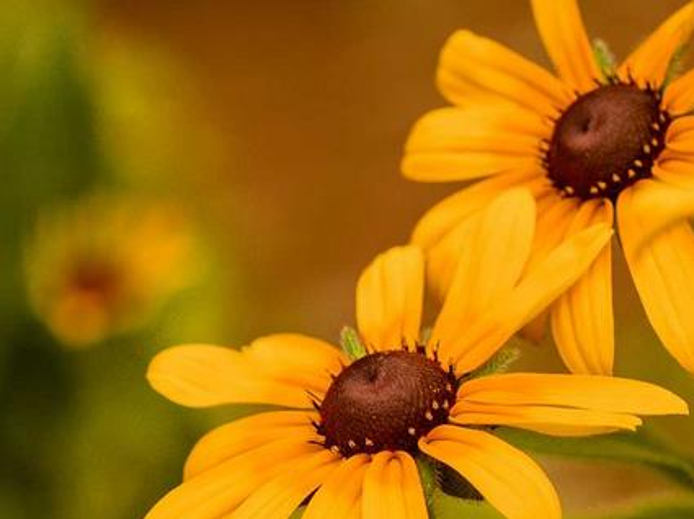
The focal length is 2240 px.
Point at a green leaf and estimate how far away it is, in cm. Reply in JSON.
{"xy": [621, 452], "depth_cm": 29.3}
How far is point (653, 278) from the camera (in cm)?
28.1
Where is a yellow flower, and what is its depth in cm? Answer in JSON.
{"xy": [382, 420], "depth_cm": 28.5}
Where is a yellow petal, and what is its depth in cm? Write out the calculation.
Position in the image: (572, 394)
Opposite edges: (461, 387), (685, 402)
Apparent size = sqrt((685 - 461)^2 + (402 - 387)^2) = 225 px
True size: about 2.8 cm
Depth = focal length * true size / apparent size = 2240 * 2.8 / 225 = 27.9 cm
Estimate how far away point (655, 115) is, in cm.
30.6
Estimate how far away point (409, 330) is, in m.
0.310
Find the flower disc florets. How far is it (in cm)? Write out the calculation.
Position in the image: (386, 402)
Opposite edges: (319, 430), (454, 376)
Apparent size = sqrt((454 - 319)^2 + (430 - 376)^2) = 145 px
True size: about 1.9 cm
Depth = focal length * true size / apparent size = 2240 * 1.9 / 145 = 29.4 cm
